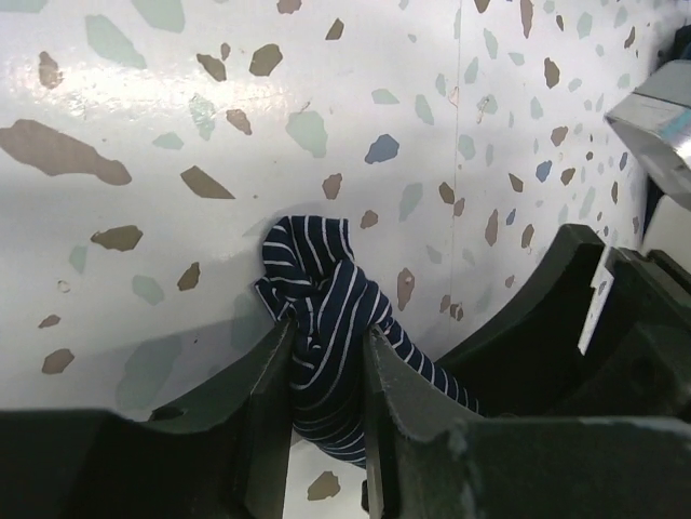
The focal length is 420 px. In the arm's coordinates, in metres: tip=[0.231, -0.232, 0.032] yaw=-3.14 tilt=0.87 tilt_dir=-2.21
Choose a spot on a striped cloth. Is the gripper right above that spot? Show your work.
Striped cloth: pixel (313, 285)
Going straight down, the gripper lands at: (329, 332)
Offset right in the image ≈ -0.001 m
Offset up in the image ≈ 0.015 m
Image right, in the arm's axes = (cos(yaw), sin(yaw)) = (cos(-3.14), sin(-3.14)) = (-1.000, -0.002)
Image up, in the arm's axes = (-sin(yaw), cos(yaw)) = (0.002, -1.000)
Move = offset right × image right + offset up × image up = -0.001 × (-1.000, -0.002) + 0.015 × (0.002, -1.000) = (0.001, -0.015) m
Goal = tip + move = (0.231, -0.232) + (0.001, -0.015) = (0.232, -0.247) m
Length of the move = √(0.001² + (-0.015)²) = 0.015 m
Lined up (within 0.02 m)? 0.015 < 0.02, so yes
